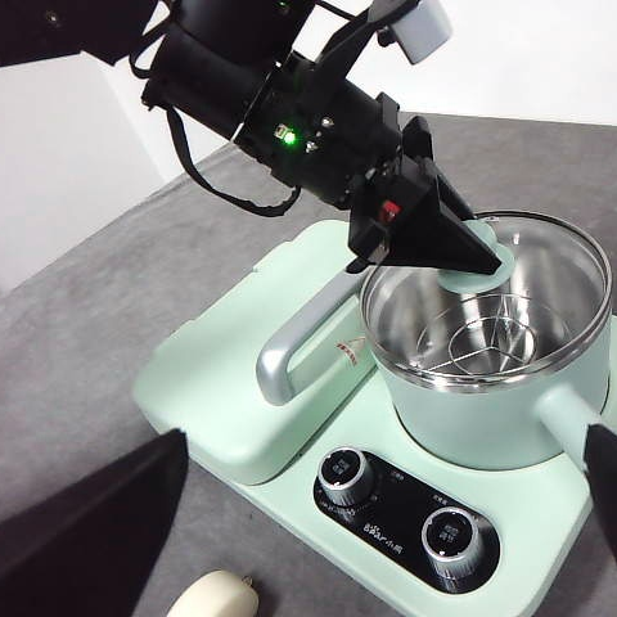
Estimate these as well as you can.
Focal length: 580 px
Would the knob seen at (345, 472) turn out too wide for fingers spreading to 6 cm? no
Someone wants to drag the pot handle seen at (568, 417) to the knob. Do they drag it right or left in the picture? left
